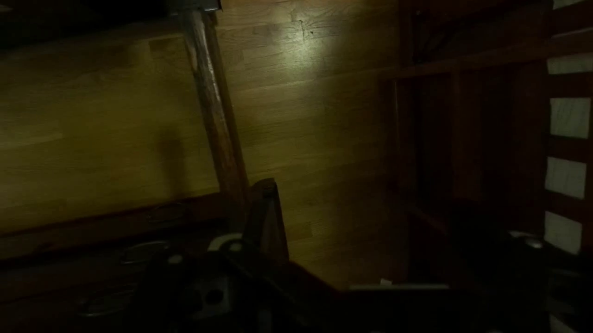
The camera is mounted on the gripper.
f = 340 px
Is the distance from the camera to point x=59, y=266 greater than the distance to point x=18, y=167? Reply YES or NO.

NO

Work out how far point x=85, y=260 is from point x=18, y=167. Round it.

57 cm or so.

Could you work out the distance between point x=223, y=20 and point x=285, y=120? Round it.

~34 cm

